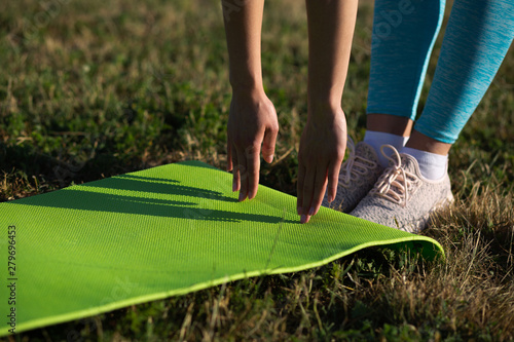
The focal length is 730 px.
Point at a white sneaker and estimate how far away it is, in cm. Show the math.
Pixel: (404, 195)
Opposite edges: (351, 213), (449, 183)
Size in the image = sqrt((449 - 351)^2 + (213 - 183)^2) = 102 px
Actual size ≈ 17.0 cm
Distance = focal length * actual size / size in the image = 730 * 17.0 / 102 = 121.7 cm
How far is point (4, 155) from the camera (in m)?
1.350
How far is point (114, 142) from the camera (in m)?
1.470
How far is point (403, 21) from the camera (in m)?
1.265
